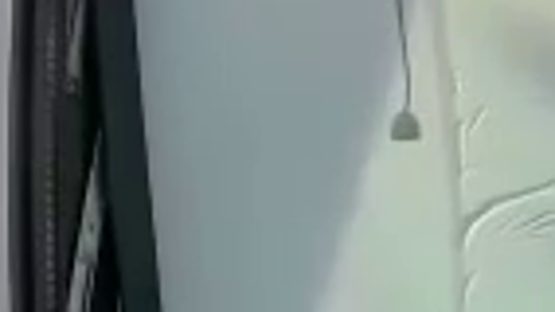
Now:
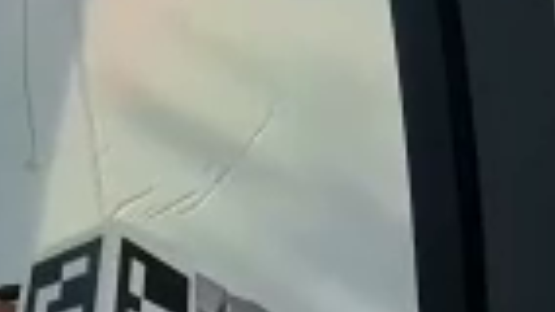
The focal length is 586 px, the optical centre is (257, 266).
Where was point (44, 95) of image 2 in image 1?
[368, 34]
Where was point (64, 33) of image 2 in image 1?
out of view
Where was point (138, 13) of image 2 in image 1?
out of view
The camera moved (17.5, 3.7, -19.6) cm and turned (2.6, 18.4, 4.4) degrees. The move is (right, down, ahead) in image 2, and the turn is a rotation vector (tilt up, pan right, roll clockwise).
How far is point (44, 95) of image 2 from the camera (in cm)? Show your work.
Same point in image 1: (368, 34)
Lens distortion: too large to triangulate
Depth ≈ 64.2 cm
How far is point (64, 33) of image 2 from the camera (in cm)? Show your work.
Same point in image 1: out of view, so can't triangulate
Depth ≈ 61.9 cm
